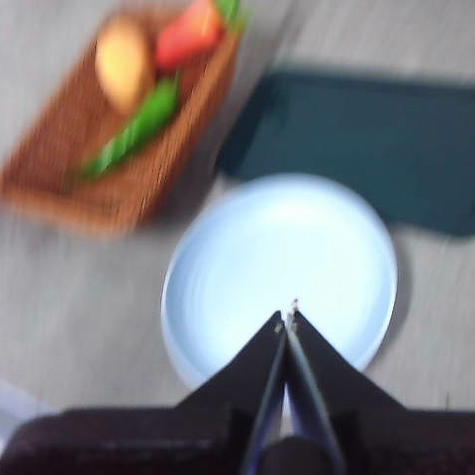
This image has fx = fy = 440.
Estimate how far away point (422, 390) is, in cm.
32.3
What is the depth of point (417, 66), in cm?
45.1
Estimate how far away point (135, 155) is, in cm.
49.3
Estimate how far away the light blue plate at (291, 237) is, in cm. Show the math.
Actual span ≈ 20.3 cm
Edges: (164, 288), (395, 264)
Span in the image = √((395 - 164)² + (288 - 264)²) = 232 px
Distance from the camera = focal length × actual span / span in the image = 440 × 20.3 / 232 = 38.5 cm
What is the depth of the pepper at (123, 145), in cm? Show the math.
Actual span ≈ 14.2 cm
Edges: (93, 178), (178, 85)
Span in the image = √((178 - 93)² + (178 - 85)²) = 126 px
Distance from the camera = focal length × actual span / span in the image = 440 × 14.2 / 126 = 49.6 cm
